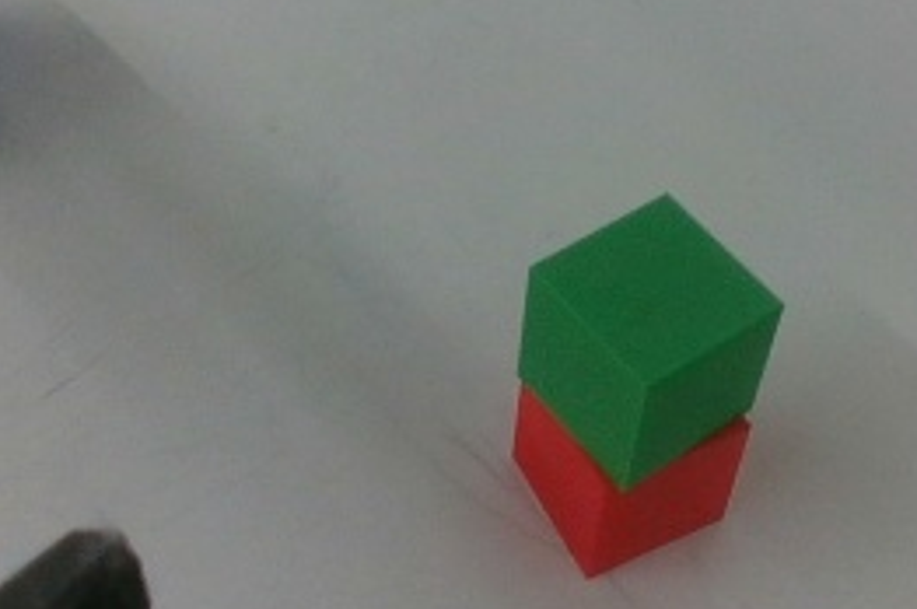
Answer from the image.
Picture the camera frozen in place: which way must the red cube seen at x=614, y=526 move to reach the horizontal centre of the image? left
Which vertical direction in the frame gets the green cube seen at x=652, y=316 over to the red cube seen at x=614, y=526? down
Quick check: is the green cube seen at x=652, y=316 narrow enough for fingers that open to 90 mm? yes
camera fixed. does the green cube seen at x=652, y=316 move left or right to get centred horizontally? left
